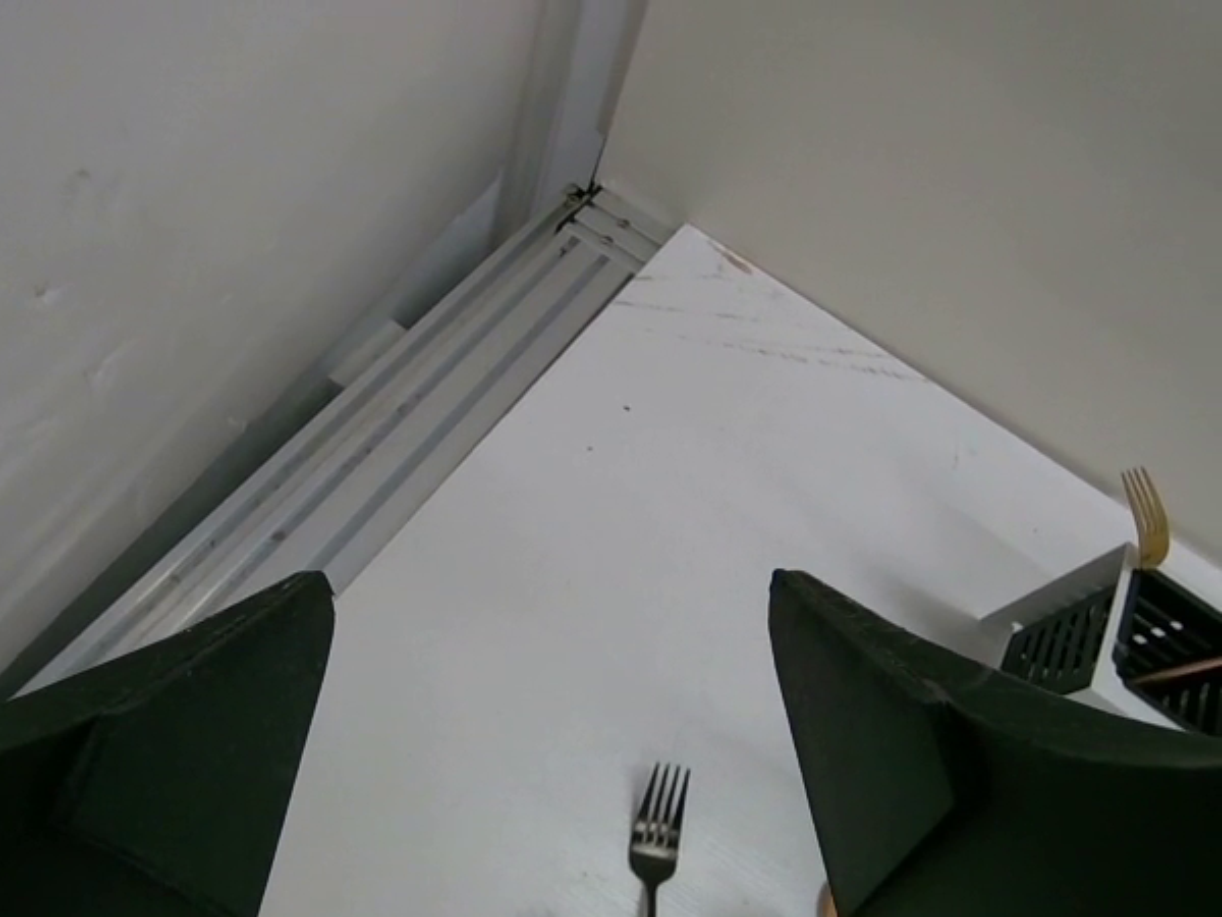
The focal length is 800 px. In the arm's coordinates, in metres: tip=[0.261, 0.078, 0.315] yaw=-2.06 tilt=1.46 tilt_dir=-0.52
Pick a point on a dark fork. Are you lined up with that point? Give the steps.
Dark fork: at (652, 856)
Where the gripper would land if it went straight down: (411, 849)
Offset right in the picture ≈ 0.127 m
Offset up in the picture ≈ 0.000 m
Picture right, in the arm's axes = (cos(yaw), sin(yaw)) = (cos(-2.06), sin(-2.06)) = (-0.470, -0.883)
Picture up, in the arm's axes = (-sin(yaw), cos(yaw)) = (0.883, -0.470)
Move = offset right * picture right + offset up * picture up = 0.127 * (-0.470, -0.883) + 0.000 * (0.883, -0.470) = (-0.060, -0.112) m
New position = tip + move = (0.261, 0.078) + (-0.060, -0.112) = (0.201, -0.034) m
Length of the move = sqrt((-0.060)^2 + (-0.112)^2) = 0.127 m
Lined up (within 0.02 m)? 0.127 >= 0.02, so no
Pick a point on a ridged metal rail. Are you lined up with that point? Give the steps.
Ridged metal rail: at (426, 437)
Where the gripper would land if it went straight down: (411, 849)
Offset right in the picture ≈ -0.016 m
Offset up in the picture ≈ 0.259 m
Picture right, in the arm's axes = (cos(yaw), sin(yaw)) = (cos(-2.06), sin(-2.06)) = (-0.470, -0.883)
Picture up, in the arm's axes = (-sin(yaw), cos(yaw)) = (0.883, -0.470)
Move = offset right * picture right + offset up * picture up = -0.016 * (-0.470, -0.883) + 0.259 * (0.883, -0.470) = (0.236, -0.108) m
New position = tip + move = (0.261, 0.078) + (0.236, -0.108) = (0.497, -0.030) m
Length of the move = sqrt(0.236^2 + (-0.108)^2) = 0.260 m
Lined up (within 0.02 m)? 0.260 >= 0.02, so no
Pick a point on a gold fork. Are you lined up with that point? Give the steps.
Gold fork: at (1143, 512)
Where the gripper would land if it went straight down: (411, 849)
Offset right in the picture ≈ 0.361 m
Offset up in the picture ≈ 0.154 m
Picture right, in the arm's axes = (cos(yaw), sin(yaw)) = (cos(-2.06), sin(-2.06)) = (-0.470, -0.883)
Picture up, in the arm's axes = (-sin(yaw), cos(yaw)) = (0.883, -0.470)
Move = offset right * picture right + offset up * picture up = 0.361 * (-0.470, -0.883) + 0.154 * (0.883, -0.470) = (-0.034, -0.391) m
New position = tip + move = (0.261, 0.078) + (-0.034, -0.391) = (0.227, -0.313) m
Length of the move = sqrt((-0.034)^2 + (-0.391)^2) = 0.392 m
Lined up (within 0.02 m)? 0.392 >= 0.02, so no
